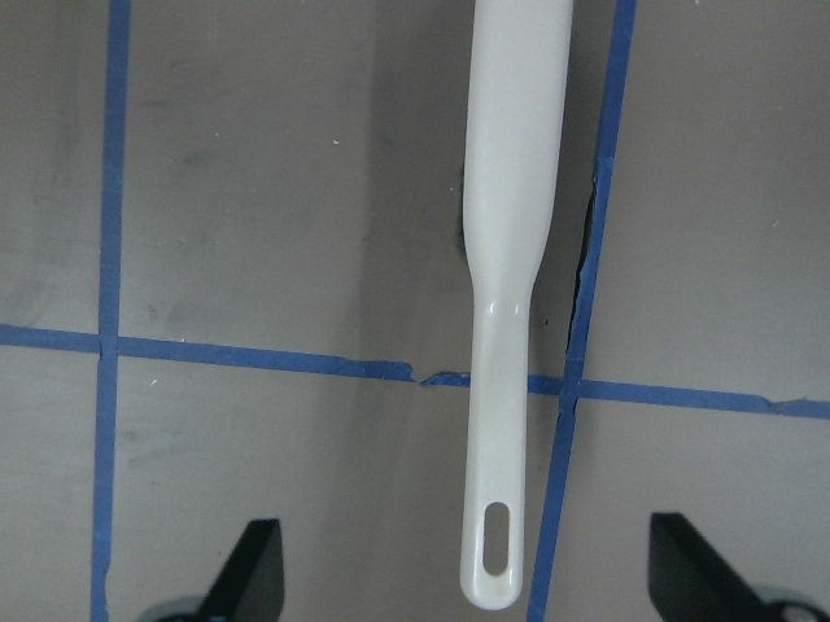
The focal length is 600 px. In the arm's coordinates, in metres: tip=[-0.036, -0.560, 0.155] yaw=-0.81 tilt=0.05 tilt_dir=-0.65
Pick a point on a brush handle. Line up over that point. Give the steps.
Brush handle: pixel (520, 35)
Spot straight below the gripper: (429, 396)
Gap right in the image ≈ 0.036 m
Gap up in the image ≈ 0.156 m
Image right, in the arm's axes = (cos(yaw), sin(yaw)) = (cos(-0.81), sin(-0.81)) = (0.689, -0.724)
Image up, in the arm's axes = (-sin(yaw), cos(yaw)) = (0.724, 0.689)
Move = gap right · image right + gap up · image up = 0.036 · (0.689, -0.724) + 0.156 · (0.724, 0.689) = (0.138, 0.081) m
Target = tip + move = (-0.036, -0.560) + (0.138, 0.081) = (0.102, -0.479) m
Distance to move = √(0.138² + 0.081²) = 0.160 m
Already lined up (within 0.02 m)? 0.160 ≥ 0.02, so no
